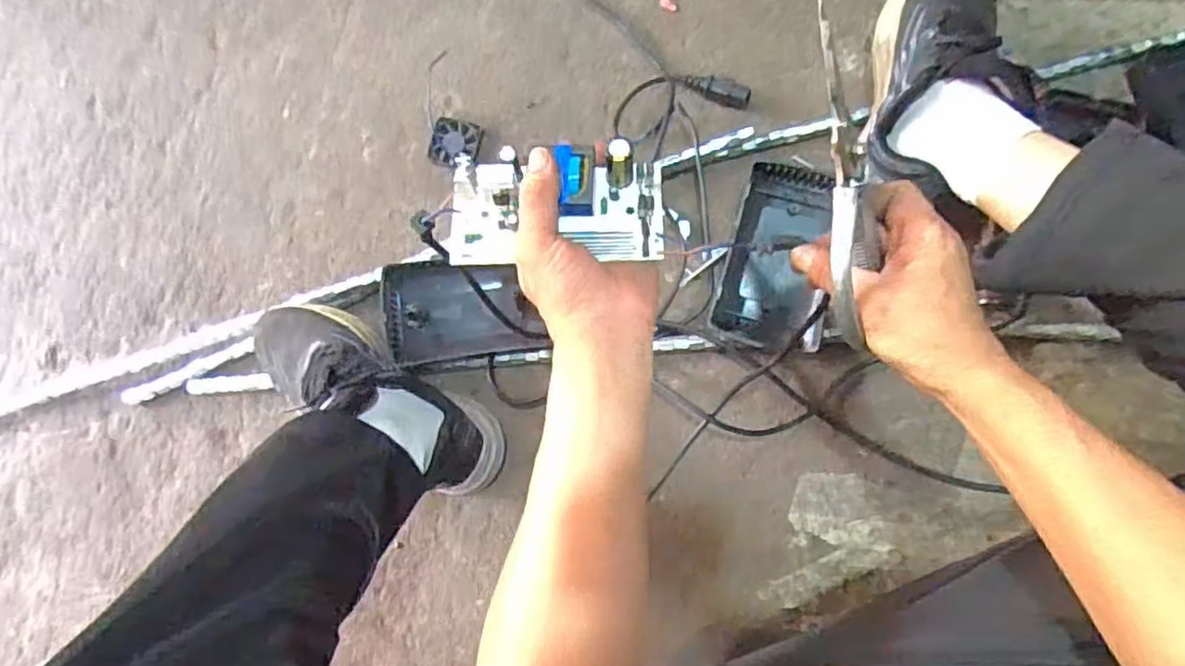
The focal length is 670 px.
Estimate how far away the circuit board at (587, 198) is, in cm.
42.5
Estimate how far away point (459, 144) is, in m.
0.705
